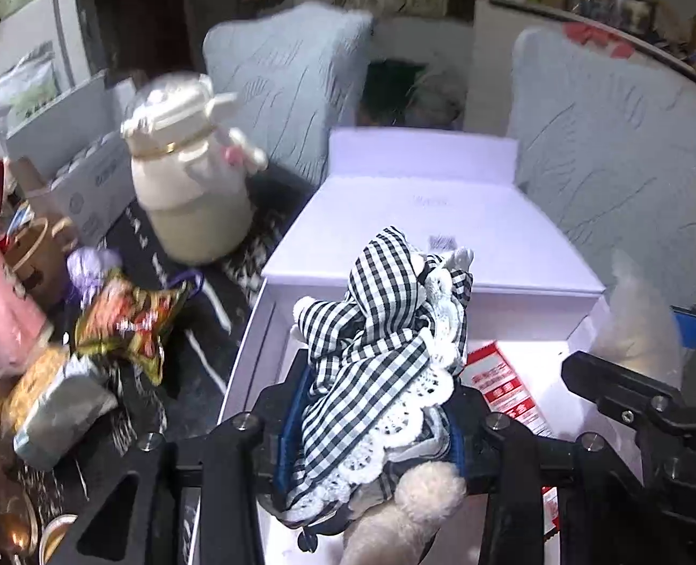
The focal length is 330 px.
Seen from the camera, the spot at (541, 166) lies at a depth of 34.9 centimeters.
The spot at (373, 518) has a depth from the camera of 6.6 centimeters.
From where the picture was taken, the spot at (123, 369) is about 21.6 centimeters away.
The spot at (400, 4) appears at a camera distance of 149.0 centimeters.
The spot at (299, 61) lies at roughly 37.2 centimeters from the camera.
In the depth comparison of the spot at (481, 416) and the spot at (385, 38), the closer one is the spot at (481, 416).
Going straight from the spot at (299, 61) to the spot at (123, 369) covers 41.8 centimeters.
